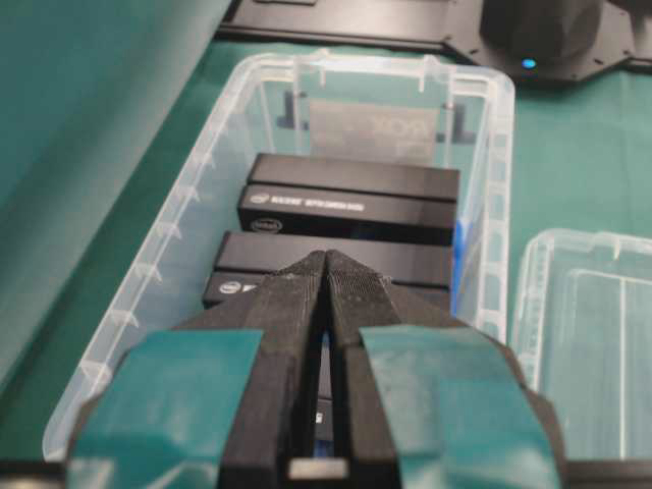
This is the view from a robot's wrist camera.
Input: How much farther off is the spot at pixel column 358, row 51 than the spot at pixel column 78, row 138? (Unit: mm) Leave out the unit.
Output: 191
Input: From the spot at pixel column 236, row 157, how far is the lid at column 591, row 337? (Unit: mm) Leave out the unit.
Output: 284
Input: Please determine how far apart the box at column 184, row 214 and the spot at pixel column 46, row 26 are. (Unit: mm) Leave out the unit.
Output: 228
Input: Given the box at column 184, row 214 and the lid at column 591, row 337, return the one closer to the camera.
Output: box
Input: Distance of the spot at pixel column 53, row 405 from the lens? (Unit: mm) Leave out the unit.
Output: 456
Input: Compute the depth of the spot at pixel column 514, row 331 in camera coordinates. (Unit: mm) Leave out the unit.
Output: 469
Input: What's the camera's distance to the spot at pixel column 322, row 59? (Unit: mm) Leave out the unit.
Output: 452
